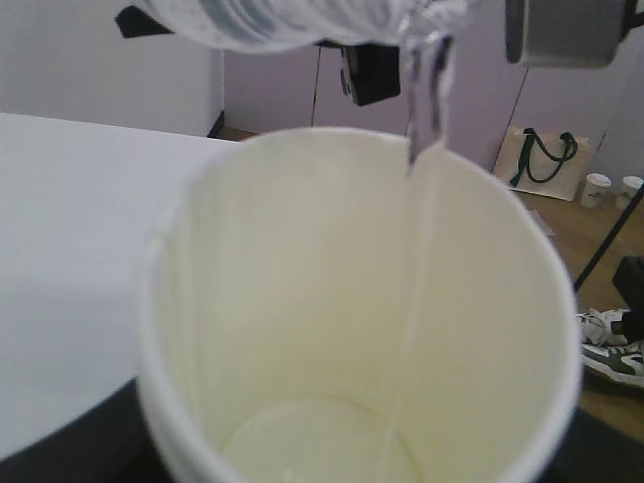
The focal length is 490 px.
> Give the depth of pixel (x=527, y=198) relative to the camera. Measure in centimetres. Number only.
216.1
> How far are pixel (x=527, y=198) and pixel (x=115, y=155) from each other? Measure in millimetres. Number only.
2030
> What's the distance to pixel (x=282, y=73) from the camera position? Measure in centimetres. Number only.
209.5
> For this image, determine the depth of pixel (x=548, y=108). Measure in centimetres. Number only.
207.2
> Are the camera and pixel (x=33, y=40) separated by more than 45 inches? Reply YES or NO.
NO
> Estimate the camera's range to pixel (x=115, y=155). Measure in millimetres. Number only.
440
